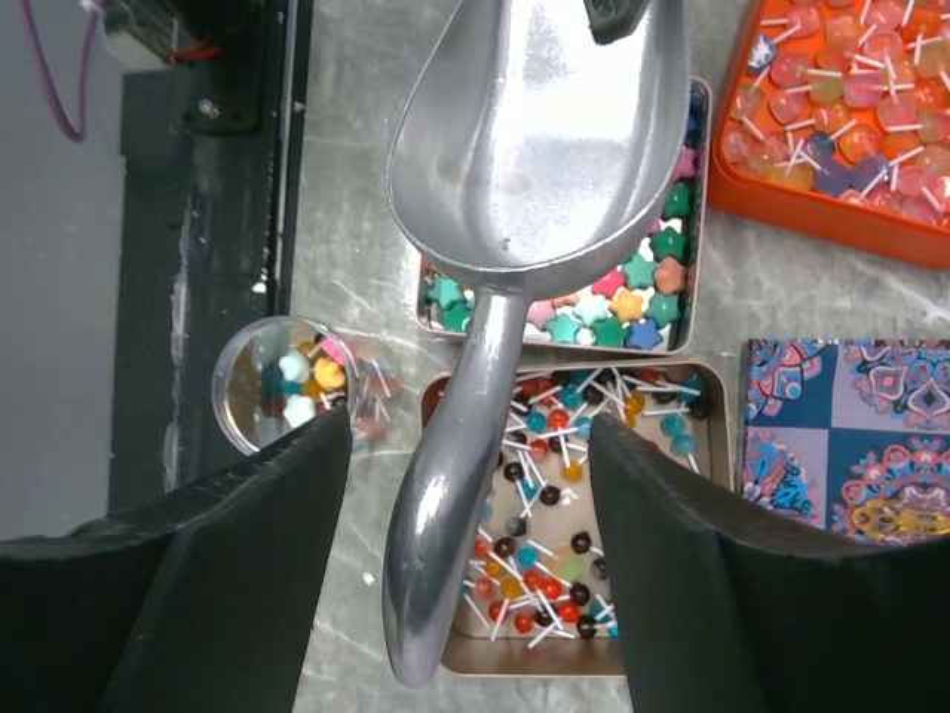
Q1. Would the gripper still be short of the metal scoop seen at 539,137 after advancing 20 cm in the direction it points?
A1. no

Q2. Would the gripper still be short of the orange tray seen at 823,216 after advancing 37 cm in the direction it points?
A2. no

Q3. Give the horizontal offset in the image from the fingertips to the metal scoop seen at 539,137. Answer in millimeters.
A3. 21 mm right

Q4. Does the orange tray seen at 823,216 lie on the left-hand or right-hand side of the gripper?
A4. right

